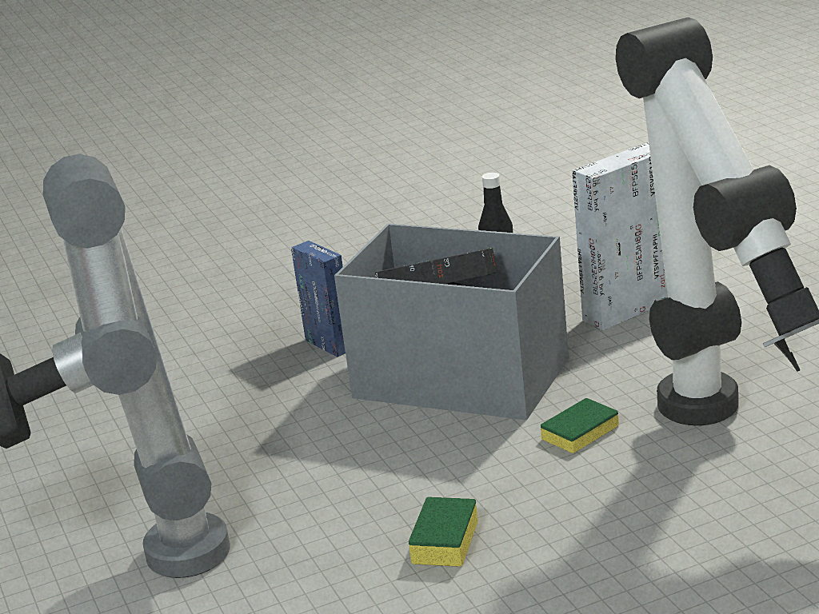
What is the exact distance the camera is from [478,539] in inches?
86.09

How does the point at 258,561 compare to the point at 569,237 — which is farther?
the point at 569,237

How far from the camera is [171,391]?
211.1cm

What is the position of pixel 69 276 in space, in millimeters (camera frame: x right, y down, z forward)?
(-666, -60, 3138)

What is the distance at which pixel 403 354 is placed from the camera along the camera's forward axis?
2.495 meters

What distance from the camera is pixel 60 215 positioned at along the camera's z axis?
1.929 metres

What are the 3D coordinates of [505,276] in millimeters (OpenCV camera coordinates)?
(156, -50, 2587)

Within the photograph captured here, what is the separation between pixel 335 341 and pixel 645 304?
0.532m

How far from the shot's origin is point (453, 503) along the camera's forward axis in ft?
7.234

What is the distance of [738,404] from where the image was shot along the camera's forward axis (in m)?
2.418

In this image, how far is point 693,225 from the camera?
7.508ft

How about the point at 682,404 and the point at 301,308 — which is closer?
the point at 682,404

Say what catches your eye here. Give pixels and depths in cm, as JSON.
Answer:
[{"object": "box", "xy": [617, 238], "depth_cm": 264.0}]

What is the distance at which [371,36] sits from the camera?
14.334ft

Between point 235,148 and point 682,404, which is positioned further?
point 235,148

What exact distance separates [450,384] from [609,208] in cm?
40.4

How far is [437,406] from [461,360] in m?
0.101

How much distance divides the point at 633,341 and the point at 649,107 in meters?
0.520
